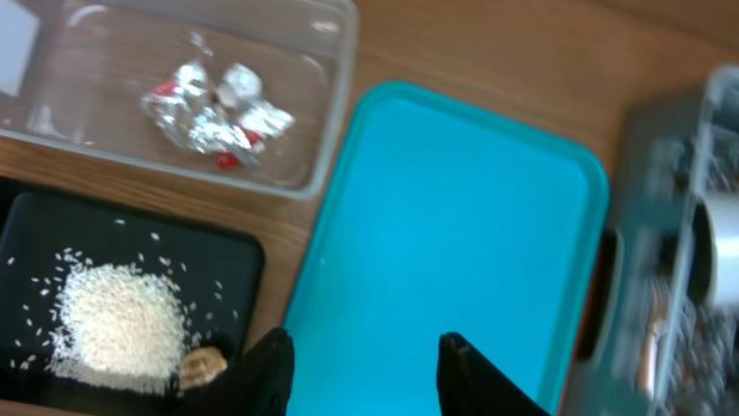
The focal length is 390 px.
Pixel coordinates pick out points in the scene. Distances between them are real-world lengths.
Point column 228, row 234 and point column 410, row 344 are 22.4 cm apart.
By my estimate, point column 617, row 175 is 45.0 cm from the camera.
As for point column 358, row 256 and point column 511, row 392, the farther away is point column 358, row 256.
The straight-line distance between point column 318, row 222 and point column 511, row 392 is 35.1 cm.
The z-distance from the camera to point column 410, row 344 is 41.5 cm.
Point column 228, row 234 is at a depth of 39.9 cm.
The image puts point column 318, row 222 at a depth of 40.6 cm.
